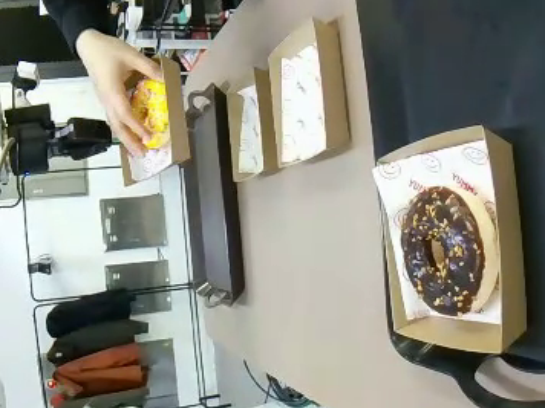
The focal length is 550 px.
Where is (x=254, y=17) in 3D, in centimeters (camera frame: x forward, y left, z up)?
(80.6, 2.4, 28.2)

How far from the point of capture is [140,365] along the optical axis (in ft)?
13.340

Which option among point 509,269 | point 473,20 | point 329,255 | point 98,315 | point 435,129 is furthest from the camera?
point 98,315

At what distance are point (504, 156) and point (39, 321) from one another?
4.311 meters

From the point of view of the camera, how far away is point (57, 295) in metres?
4.103

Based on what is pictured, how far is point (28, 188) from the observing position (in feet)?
13.572

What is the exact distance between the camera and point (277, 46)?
734 mm

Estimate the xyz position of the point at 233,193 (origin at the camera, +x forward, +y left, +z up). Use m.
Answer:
(0.931, 0.065, 0.019)

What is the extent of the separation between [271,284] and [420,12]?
0.481 metres

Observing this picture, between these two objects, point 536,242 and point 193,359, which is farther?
point 193,359

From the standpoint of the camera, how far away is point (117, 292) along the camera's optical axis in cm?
418.4

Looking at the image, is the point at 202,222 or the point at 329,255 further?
the point at 202,222

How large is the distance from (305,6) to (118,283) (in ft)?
12.962

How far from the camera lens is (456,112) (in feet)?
1.324

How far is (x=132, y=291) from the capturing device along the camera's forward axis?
14.014 ft

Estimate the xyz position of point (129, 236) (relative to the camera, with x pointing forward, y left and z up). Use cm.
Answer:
(438.6, 115.5, -24.8)

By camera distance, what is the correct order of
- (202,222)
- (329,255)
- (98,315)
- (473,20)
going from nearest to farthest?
(473,20) < (329,255) < (202,222) < (98,315)

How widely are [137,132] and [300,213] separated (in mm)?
227

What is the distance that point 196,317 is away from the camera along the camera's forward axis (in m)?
4.450

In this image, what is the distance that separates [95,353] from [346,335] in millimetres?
3811

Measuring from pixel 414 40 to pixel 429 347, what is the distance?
10.05 inches

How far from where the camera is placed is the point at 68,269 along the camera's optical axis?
163.92 inches

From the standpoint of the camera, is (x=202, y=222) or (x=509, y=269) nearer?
(x=509, y=269)
